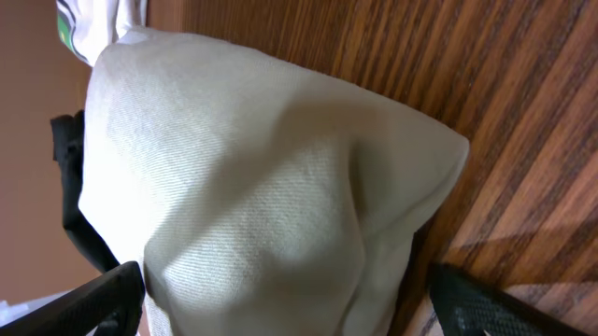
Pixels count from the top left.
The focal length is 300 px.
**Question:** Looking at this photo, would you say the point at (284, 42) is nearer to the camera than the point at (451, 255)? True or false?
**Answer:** false

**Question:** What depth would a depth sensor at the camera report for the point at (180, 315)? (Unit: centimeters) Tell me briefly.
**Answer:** Depth: 8.2 centimeters.

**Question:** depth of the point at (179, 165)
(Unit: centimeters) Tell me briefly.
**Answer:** The depth is 8.5 centimeters.

